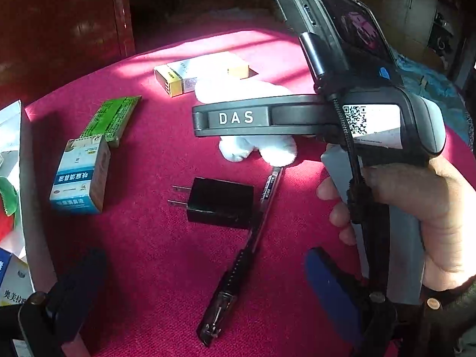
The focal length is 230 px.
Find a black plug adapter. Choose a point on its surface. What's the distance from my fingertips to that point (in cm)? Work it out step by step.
Where the fingertips would meet: at (206, 239), depth ≈ 13.1 cm
Black plug adapter: at (216, 202), depth ≈ 14.9 cm
Ahead = object depth - fingertip depth = 14.9 - 13.1 = 1.8 cm
Right of the fingertips ≈ 0.6 cm
Down from the fingertips ≈ -1.9 cm
Straight-line distance = √(ahead² + right² + down²) = √(1.8² + 0.6² + (-1.9)²) = 2.7 cm
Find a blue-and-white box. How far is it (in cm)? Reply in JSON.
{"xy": [80, 181], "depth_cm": 15.2}
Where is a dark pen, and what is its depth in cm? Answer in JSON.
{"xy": [227, 291], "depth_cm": 12.2}
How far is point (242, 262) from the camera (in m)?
0.136
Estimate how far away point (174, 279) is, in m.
0.133
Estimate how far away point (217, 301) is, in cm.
12.0
